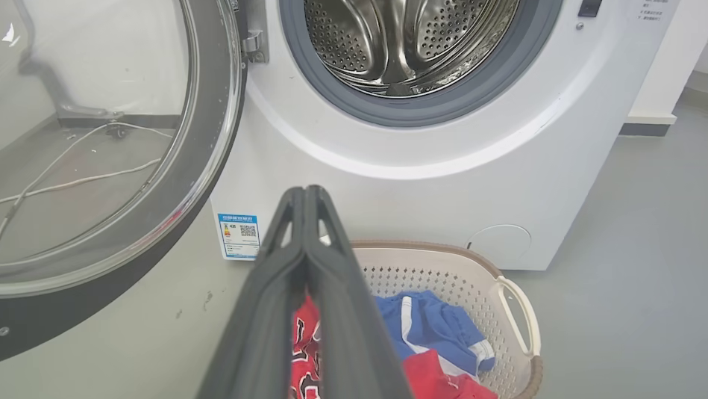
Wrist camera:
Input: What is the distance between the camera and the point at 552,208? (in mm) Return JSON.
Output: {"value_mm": 617}
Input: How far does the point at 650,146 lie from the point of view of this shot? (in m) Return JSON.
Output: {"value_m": 1.147}
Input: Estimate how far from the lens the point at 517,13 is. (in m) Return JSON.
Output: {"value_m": 0.464}
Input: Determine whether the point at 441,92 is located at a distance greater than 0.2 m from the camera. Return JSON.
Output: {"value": true}
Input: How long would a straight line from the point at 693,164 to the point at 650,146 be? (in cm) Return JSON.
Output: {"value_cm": 11.6}
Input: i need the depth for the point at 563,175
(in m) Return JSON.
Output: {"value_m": 0.575}
